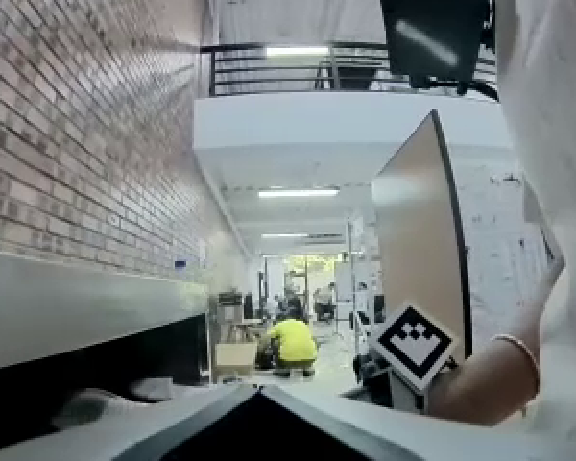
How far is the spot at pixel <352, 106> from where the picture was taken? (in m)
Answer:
2.889
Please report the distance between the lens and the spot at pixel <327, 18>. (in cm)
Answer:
430.4
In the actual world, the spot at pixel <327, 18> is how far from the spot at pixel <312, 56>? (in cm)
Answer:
171.1
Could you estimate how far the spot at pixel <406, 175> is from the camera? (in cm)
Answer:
156.5
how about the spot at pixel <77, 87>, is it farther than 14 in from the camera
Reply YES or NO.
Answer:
YES
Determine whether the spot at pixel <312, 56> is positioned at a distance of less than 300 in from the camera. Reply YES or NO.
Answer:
YES
